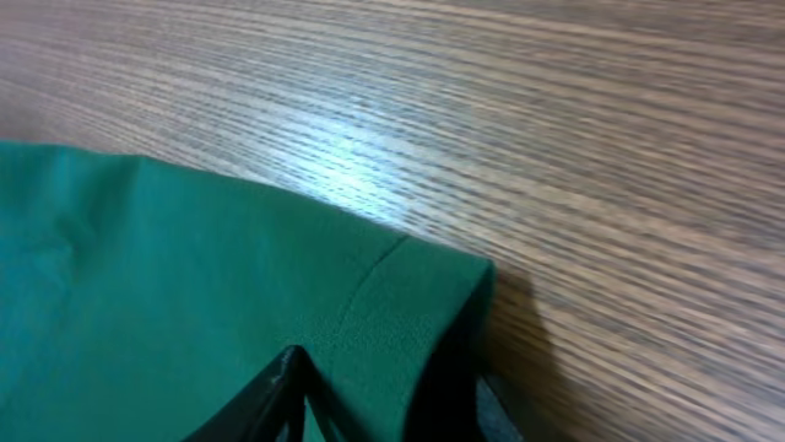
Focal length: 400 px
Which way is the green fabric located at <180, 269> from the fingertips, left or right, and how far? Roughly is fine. 0.08 m to the left.
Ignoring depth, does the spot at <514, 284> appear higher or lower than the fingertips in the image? Higher.
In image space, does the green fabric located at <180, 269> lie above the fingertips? Yes.
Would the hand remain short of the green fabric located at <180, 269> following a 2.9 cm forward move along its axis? Yes.
